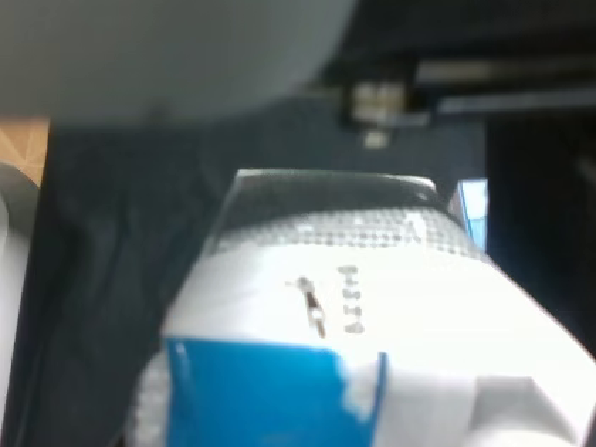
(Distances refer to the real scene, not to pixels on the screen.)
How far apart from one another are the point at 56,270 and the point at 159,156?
76 mm

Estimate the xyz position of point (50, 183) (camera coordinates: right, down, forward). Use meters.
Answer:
(-0.124, -0.020, 0.433)

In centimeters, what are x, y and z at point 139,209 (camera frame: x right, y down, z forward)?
(-7.9, -0.7, 43.1)

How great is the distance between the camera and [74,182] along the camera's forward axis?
43.4 cm

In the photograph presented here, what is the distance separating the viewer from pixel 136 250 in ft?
1.390

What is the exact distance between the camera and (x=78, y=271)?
0.419 m

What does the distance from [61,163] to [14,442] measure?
0.136 metres

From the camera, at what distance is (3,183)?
1.743 ft

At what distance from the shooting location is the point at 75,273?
1.373 ft

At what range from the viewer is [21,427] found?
396 mm

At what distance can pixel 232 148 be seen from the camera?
1.457 ft

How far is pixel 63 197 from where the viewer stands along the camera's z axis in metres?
0.431

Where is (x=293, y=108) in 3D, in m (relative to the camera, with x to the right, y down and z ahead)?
(-0.003, -0.061, 0.456)

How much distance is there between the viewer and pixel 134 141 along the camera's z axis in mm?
443
